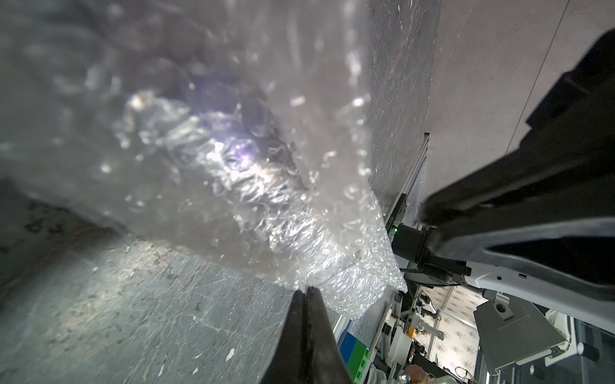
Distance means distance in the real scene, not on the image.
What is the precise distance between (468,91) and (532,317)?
67.5 centimetres

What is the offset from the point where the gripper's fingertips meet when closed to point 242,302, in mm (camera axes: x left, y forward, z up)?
(44, 54, -27)

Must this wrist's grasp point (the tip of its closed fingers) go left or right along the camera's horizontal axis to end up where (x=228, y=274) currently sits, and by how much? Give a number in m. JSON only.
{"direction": "left", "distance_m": 0.048}

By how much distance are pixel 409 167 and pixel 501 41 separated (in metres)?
0.279

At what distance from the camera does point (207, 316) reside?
5.03 inches

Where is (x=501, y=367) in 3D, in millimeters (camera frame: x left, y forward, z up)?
(-526, 578, -463)

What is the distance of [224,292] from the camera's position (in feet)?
0.438

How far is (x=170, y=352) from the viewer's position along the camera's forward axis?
113 mm

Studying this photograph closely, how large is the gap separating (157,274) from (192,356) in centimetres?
6.1

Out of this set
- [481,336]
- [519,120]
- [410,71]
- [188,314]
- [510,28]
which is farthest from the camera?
[481,336]

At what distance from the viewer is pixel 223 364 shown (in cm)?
14.8

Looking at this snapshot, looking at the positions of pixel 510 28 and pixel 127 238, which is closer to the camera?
pixel 127 238

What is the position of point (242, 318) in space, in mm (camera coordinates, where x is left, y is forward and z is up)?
(45, 153, -89)

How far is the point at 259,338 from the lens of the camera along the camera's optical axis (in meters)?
0.176

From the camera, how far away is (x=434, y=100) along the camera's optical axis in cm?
54.8

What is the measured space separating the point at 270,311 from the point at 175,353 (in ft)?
0.253

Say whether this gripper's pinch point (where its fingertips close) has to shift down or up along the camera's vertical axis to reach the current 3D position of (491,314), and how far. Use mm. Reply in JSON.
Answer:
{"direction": "down", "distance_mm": 406}

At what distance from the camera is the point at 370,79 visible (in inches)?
8.85

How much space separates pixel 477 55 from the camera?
451 millimetres

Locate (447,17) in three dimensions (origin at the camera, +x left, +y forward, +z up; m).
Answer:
(-0.290, 0.438, 0.320)

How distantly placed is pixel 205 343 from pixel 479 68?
636 millimetres

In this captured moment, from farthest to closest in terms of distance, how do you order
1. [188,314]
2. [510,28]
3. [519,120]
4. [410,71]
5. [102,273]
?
[519,120] → [510,28] → [410,71] → [188,314] → [102,273]

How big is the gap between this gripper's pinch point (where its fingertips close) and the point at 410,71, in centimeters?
36.1

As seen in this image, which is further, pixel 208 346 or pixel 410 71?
pixel 410 71

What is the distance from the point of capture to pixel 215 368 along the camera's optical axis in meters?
0.143

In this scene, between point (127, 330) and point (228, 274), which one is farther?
point (228, 274)

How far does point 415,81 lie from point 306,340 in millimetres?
419
